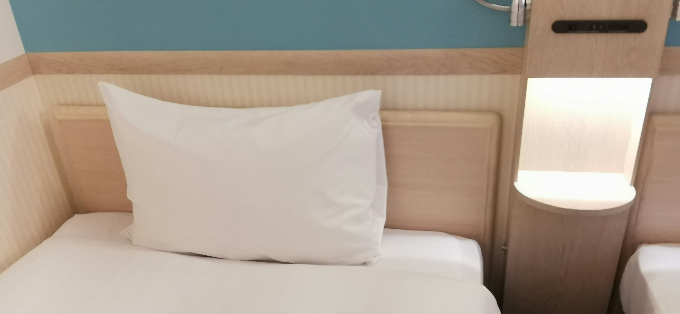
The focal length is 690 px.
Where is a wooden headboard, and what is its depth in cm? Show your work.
Position in the image: (413, 157)
Edge pixels: (59, 150), (494, 174)
Apparent size = √((494 − 59)² + (174 − 150)²) = 436 px
Physical size ≈ 113.7 cm
Depth = focal length × physical size / apparent size = 690 × 113.7 / 436 = 179.9 cm
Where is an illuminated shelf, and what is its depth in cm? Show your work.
Position in the image: (576, 192)
Edge pixels: (515, 187), (634, 196)
Apparent size = √((634 − 515)² + (196 − 187)²) = 119 px
Physical size ≈ 28.3 cm
Depth = focal length × physical size / apparent size = 690 × 28.3 / 119 = 164.1 cm
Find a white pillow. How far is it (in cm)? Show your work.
Position in the image: (254, 178)
Edge pixels: (122, 160), (385, 192)
Apparent size = √((385 − 122)² + (192 − 160)²) = 265 px
Physical size ≈ 63.5 cm
Depth = focal length × physical size / apparent size = 690 × 63.5 / 265 = 165.3 cm
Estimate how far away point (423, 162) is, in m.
1.75
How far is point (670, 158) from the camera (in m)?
1.63
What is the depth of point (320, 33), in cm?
168.8
